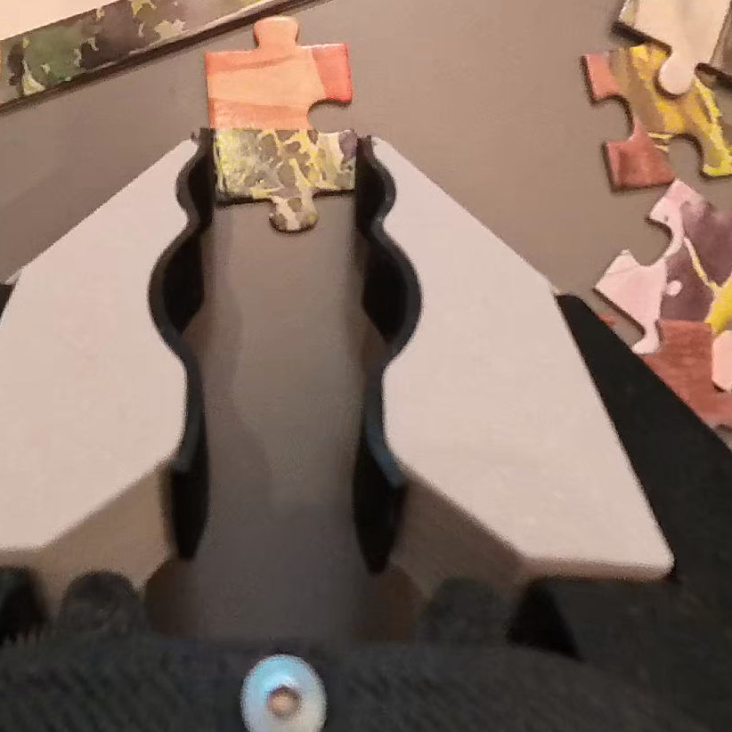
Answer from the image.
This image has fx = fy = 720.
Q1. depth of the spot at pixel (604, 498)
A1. 7.5 cm or so.

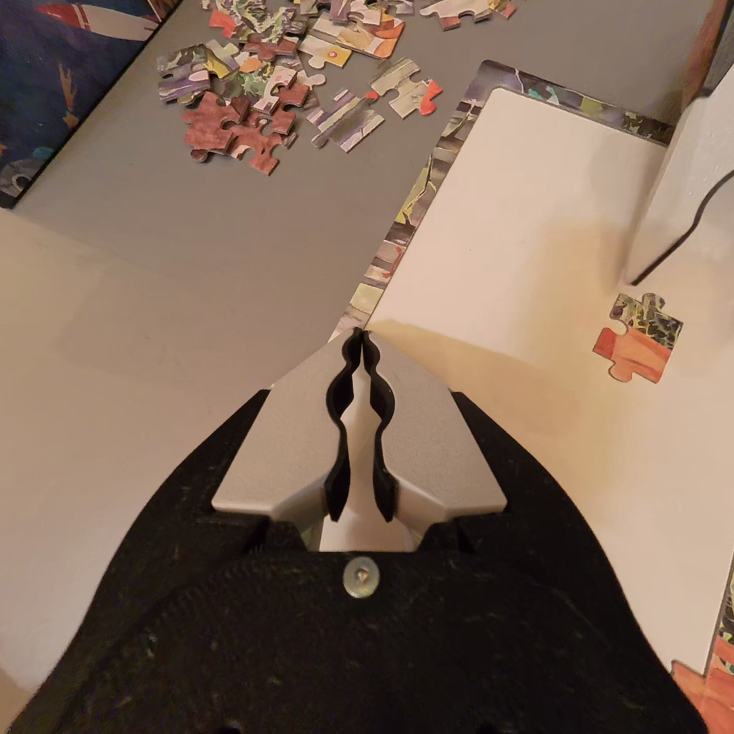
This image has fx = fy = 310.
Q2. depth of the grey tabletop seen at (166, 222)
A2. 16.9 cm or so.

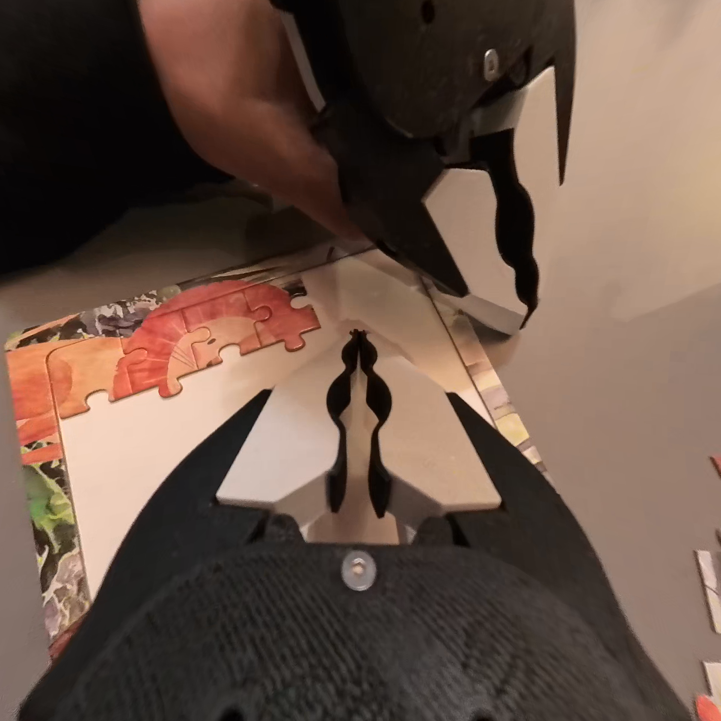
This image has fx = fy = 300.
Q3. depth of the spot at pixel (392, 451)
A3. 7.5 cm or so.

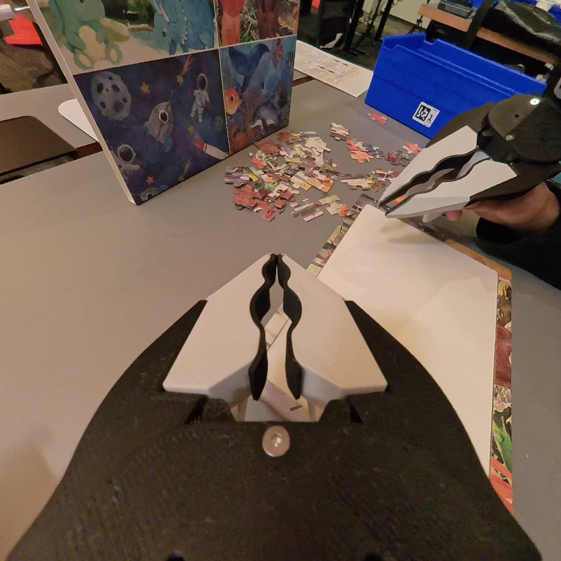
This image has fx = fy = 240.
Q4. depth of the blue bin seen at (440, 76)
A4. 41.6 cm or so.

